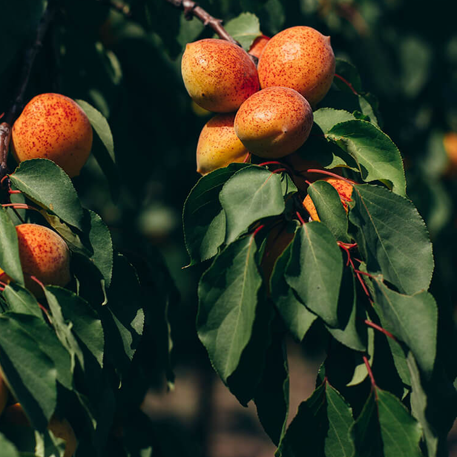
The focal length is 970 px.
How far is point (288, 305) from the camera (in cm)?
51.4
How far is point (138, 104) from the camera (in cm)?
85.5
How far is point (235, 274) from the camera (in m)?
0.521
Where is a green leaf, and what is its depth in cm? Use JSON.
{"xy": [228, 305], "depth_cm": 52.0}
